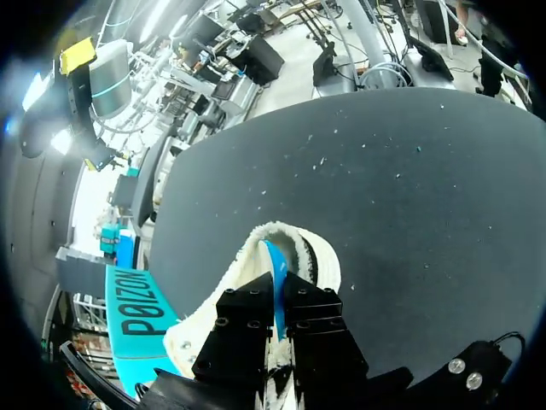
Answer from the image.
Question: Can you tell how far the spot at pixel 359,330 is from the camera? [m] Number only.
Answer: 0.109

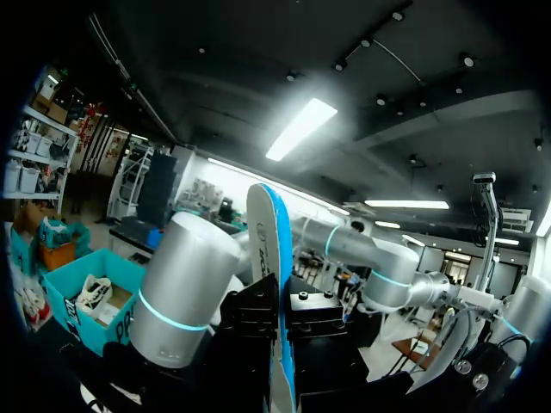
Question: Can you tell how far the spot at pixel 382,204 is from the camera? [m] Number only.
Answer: 3.733

